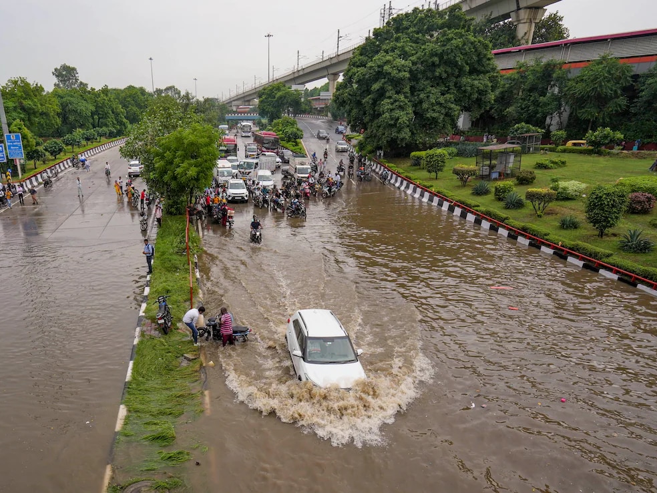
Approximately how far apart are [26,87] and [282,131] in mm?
31297

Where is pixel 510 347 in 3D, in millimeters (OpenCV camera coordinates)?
(4711, 2600, 11166)

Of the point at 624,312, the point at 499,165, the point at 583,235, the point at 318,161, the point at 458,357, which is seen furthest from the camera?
the point at 318,161

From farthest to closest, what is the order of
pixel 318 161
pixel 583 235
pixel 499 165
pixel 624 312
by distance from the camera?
pixel 318 161, pixel 499 165, pixel 583 235, pixel 624 312

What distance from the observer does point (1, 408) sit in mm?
8494

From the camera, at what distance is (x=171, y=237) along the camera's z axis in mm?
18793

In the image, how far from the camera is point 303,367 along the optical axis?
9.18 metres

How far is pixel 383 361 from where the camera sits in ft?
34.1

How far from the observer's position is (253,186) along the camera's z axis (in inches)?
1141

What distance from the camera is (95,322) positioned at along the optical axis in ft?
39.1

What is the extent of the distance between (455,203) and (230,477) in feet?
72.6

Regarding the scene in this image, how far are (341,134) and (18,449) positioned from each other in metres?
72.4

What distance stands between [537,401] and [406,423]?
9.72 feet

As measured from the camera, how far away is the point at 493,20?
60.4 m

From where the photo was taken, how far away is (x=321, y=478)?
7.03m

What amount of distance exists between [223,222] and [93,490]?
54.9 feet

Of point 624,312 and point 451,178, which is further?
point 451,178

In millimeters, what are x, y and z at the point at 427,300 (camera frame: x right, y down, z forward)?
(3202, 1755, 13941)

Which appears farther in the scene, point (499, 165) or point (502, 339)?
point (499, 165)

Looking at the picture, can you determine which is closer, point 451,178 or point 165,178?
point 165,178

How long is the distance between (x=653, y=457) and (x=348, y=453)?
5355mm

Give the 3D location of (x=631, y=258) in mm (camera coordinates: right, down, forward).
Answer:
(11915, 458, 16941)

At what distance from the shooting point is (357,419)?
8247mm
